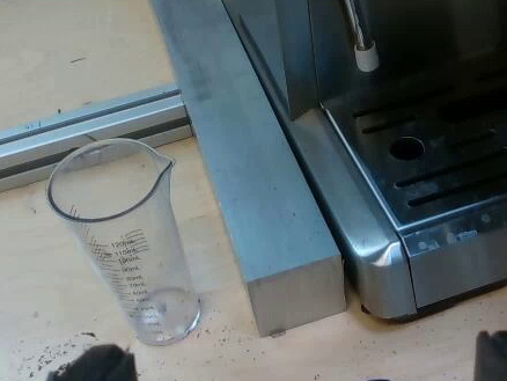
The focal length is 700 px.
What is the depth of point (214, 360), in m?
0.381
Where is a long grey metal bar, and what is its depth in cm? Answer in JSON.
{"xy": [285, 250], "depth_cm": 35.8}
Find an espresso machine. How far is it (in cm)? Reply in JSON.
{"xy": [455, 85], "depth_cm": 42.1}
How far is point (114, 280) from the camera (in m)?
0.341
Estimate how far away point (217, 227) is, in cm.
44.5
